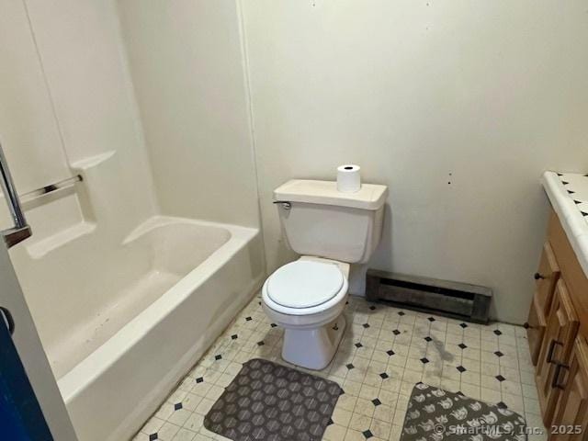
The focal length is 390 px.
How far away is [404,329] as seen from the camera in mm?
1949

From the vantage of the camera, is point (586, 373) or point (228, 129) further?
point (228, 129)

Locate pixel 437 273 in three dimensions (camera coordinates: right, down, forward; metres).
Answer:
(0.73, 0.27, 1.99)

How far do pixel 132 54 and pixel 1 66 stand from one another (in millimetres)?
650

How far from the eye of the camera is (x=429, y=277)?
2.02 metres

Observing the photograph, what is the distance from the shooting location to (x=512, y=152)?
5.42 feet

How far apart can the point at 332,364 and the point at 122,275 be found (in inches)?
47.8

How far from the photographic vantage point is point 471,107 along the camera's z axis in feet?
5.39

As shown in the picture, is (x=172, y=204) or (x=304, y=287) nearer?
(x=304, y=287)

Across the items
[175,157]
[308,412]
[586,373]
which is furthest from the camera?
[175,157]

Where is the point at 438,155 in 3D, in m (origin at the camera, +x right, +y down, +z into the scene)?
(0.65, -0.29, 1.77)

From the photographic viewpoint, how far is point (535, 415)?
4.82ft

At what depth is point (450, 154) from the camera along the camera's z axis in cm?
175

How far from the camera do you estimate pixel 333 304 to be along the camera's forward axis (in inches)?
61.2

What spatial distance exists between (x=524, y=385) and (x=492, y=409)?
0.21m

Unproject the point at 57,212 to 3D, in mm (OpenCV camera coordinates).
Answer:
(-1112, -37, 1855)

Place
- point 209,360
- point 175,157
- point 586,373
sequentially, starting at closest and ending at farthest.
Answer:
point 586,373 < point 209,360 < point 175,157

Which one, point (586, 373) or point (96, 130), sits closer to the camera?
point (586, 373)

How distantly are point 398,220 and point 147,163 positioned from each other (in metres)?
1.45

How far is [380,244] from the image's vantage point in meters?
2.05

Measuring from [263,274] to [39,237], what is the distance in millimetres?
1162

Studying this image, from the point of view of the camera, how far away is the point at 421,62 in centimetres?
165

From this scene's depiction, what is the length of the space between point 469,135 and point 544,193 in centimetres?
39
